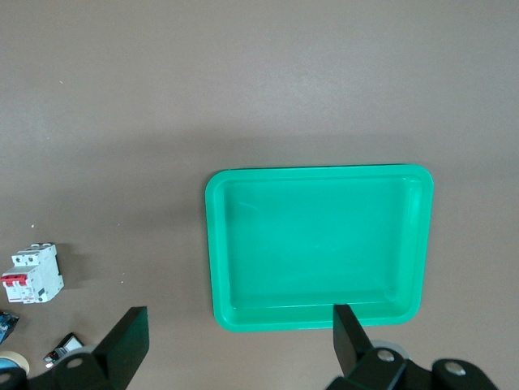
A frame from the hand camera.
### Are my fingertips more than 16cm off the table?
yes

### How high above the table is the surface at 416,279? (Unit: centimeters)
approximately 1.9cm

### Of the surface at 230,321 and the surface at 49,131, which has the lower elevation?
the surface at 49,131

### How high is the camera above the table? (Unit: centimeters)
approximately 46.0cm

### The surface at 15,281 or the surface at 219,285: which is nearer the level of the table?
the surface at 219,285

